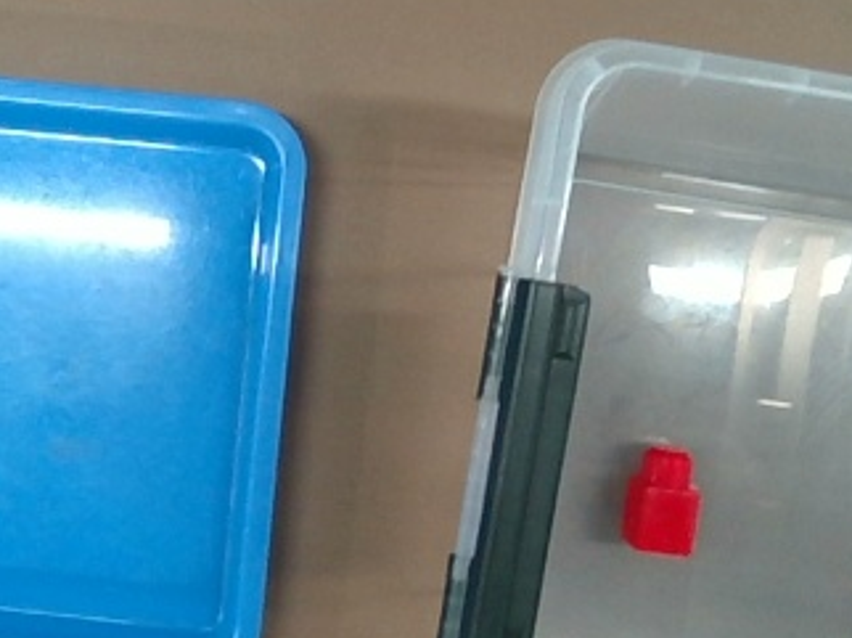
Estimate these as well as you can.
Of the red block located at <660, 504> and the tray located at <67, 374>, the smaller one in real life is the red block.
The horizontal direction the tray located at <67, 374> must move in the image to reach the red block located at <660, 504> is right.
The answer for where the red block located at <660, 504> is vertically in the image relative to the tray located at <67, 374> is down.
